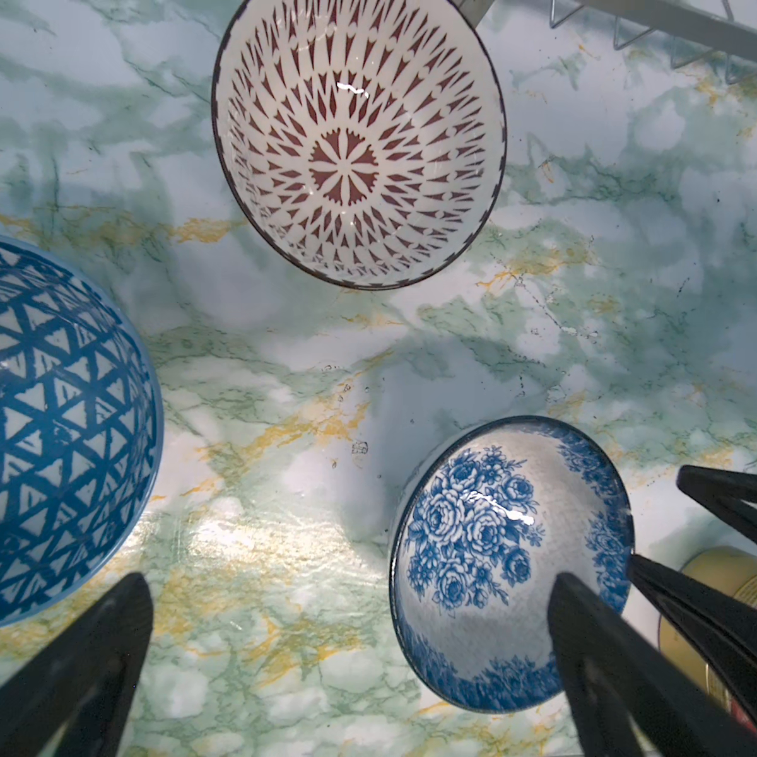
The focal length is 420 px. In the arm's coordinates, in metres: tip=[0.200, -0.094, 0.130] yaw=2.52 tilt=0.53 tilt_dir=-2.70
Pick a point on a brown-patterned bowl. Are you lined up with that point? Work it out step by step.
Brown-patterned bowl: pixel (361, 119)
Going straight down, the gripper lands at: (274, 461)
Gap right in the image ≈ 0.039 m
Gap up in the image ≈ 0.155 m
Image right, in the arm's axes = (cos(yaw), sin(yaw)) = (cos(2.52), sin(2.52)) = (-0.813, 0.582)
Image up, in the arm's axes = (-sin(yaw), cos(yaw)) = (-0.582, -0.813)
Move = gap right * image right + gap up * image up = 0.039 * (-0.813, 0.582) + 0.155 * (-0.582, -0.813) = (-0.122, -0.103) m
Target = tip + move = (0.200, -0.094) + (-0.122, -0.103) = (0.078, -0.197) m
Length of the move = sqrt((-0.122)^2 + (-0.103)^2) = 0.160 m
Lined up (within 0.02 m)? 0.160 >= 0.02, so no
